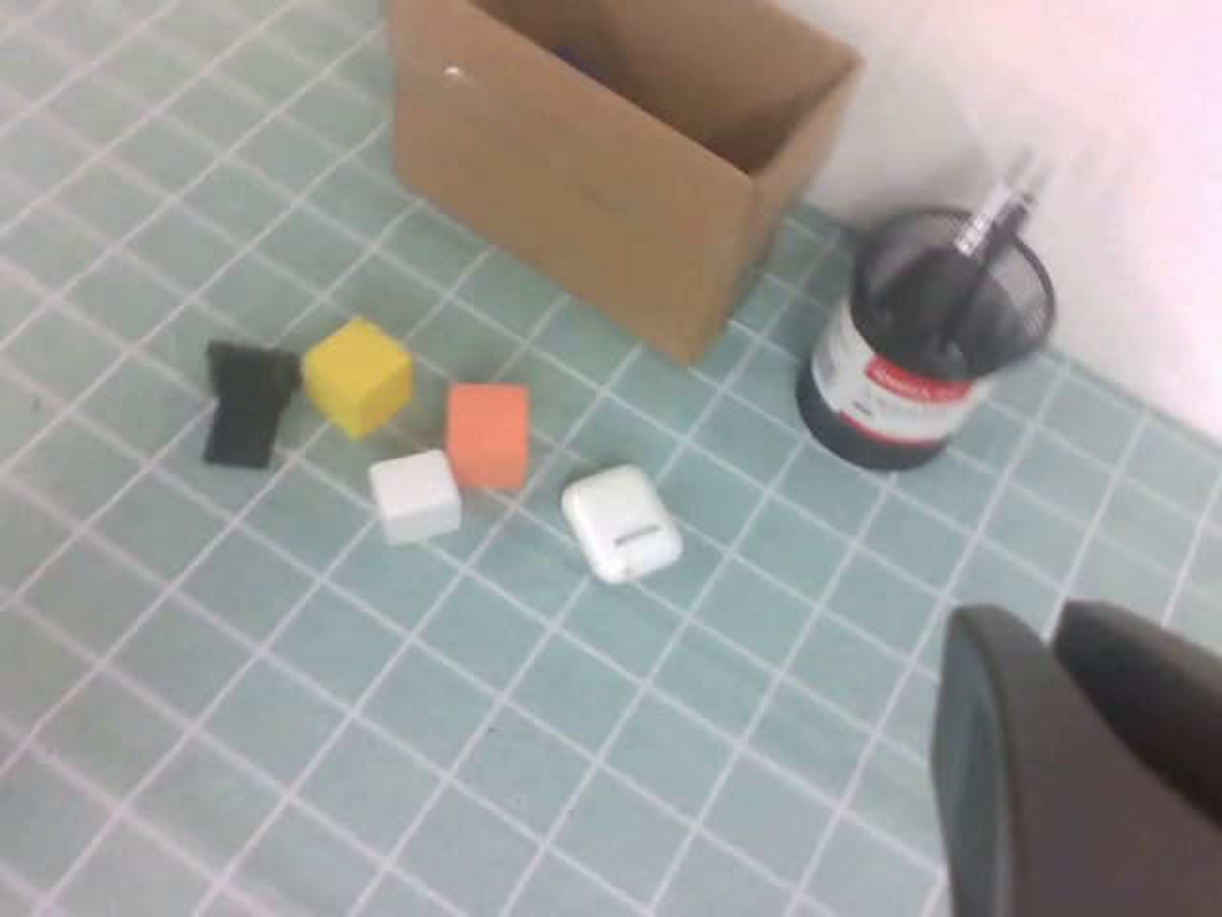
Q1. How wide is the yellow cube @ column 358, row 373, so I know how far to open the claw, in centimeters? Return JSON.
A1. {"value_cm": 4.8}

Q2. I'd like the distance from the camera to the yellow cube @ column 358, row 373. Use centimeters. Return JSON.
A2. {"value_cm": 52.0}

